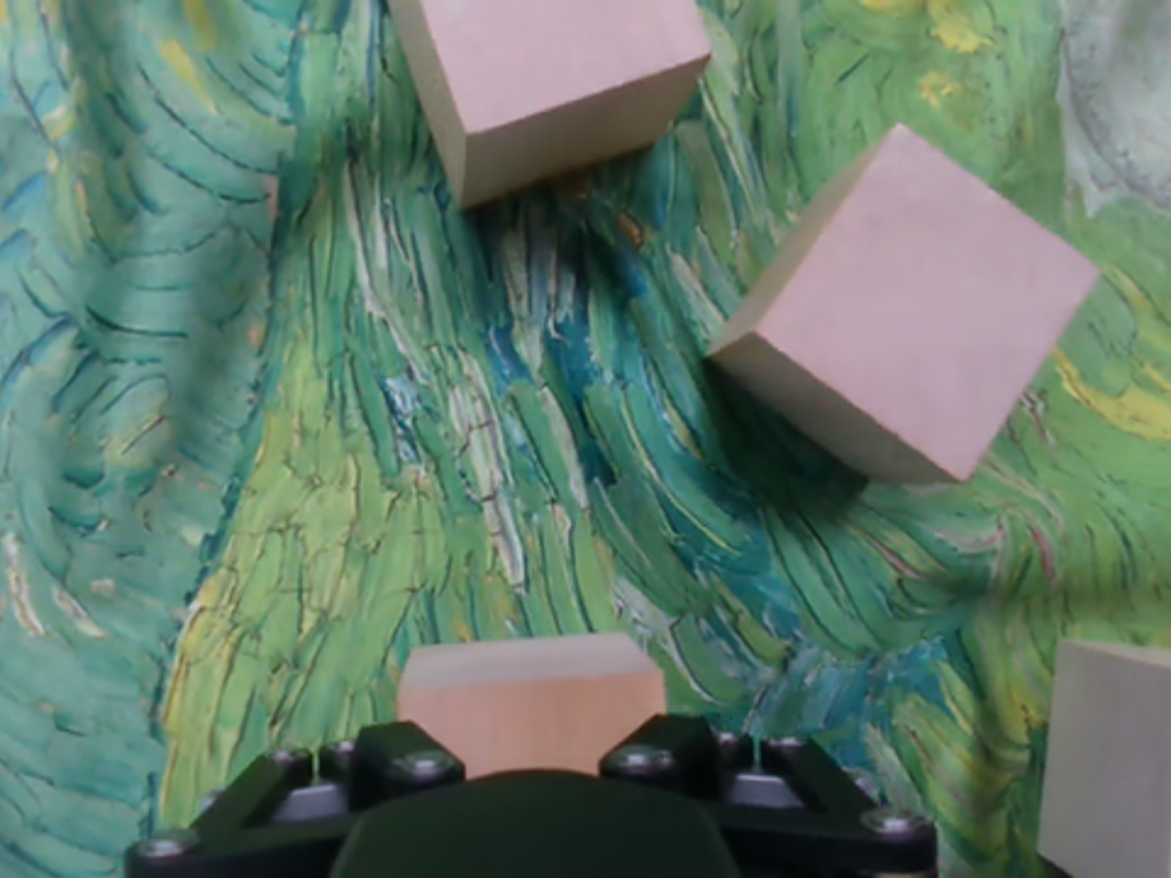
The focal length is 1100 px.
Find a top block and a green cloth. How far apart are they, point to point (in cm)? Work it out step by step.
Top block: at (894, 330), depth ≈ 24.1 cm
Green cloth: at (232, 423), depth ≈ 28.8 cm
Gap in the image plane ≈ 15.9 cm
Depth gap = 28.8 − 24.1 = 4.7 cm
Straight-line distance = √(gap in the image plane² + depth gap²) = √(15.9² + 4.7²) = 16.6 cm
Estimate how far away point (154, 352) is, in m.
0.283
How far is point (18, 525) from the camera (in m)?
0.283
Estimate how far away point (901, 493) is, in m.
0.289
